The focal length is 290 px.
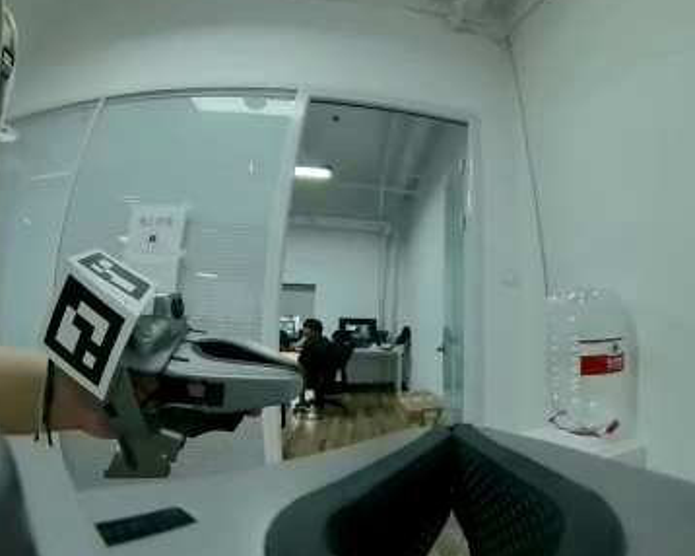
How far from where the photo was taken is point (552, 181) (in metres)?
1.05

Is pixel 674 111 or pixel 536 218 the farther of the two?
pixel 536 218

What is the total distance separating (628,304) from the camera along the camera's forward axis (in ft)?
2.05

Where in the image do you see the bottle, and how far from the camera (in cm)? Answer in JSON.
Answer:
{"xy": [591, 360], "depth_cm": 58.6}

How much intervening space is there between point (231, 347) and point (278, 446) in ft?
4.06

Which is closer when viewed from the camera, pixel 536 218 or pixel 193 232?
pixel 536 218

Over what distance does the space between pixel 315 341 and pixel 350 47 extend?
3.08 metres

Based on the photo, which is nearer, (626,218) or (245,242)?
(626,218)

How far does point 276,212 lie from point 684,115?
1.57 metres

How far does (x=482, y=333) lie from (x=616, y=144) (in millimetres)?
999

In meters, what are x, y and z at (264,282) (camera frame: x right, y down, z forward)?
(-0.363, 0.021, 1.349)

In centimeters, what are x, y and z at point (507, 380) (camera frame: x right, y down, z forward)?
(75.2, 51.4, 123.7)

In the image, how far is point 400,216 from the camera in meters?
4.91

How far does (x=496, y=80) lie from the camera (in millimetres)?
1459

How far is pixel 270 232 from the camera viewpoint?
1.38 meters

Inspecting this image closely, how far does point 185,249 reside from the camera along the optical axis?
1.40 m

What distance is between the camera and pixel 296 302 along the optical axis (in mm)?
5287

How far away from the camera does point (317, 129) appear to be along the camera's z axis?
149.32 inches
